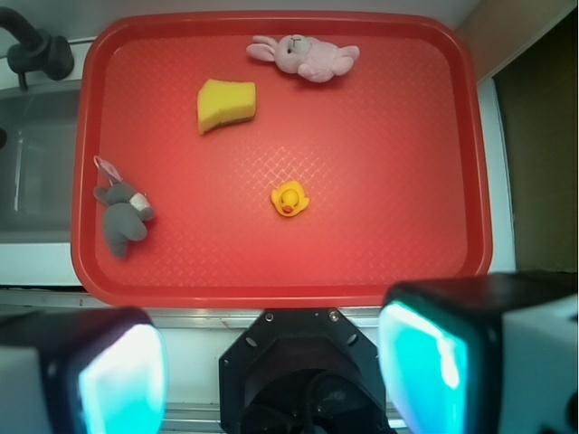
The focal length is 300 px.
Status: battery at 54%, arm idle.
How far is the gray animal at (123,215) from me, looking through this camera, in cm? 28.5 centimetres.
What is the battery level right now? 54%
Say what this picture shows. A red tray holding a few small toys and a yellow sponge-like piece is seen from above, with gripper parts along the bottom edge.
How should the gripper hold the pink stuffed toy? Gently, around its soft body.
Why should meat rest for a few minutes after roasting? Resting helps the meat keep its juices when it is cut.
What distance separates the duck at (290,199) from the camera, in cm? 30.8 centimetres.
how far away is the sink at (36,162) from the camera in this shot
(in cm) 33.1 centimetres.
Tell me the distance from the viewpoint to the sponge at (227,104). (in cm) 30.9 centimetres.
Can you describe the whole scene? A red tray sits next to a gray sink with a dark faucet. On it are a pink plush toy, a gray plush toy, a small yellow duck and a yellow sponge-like piece. Dark gripper parts with a bright bluish glow show at the bottom.
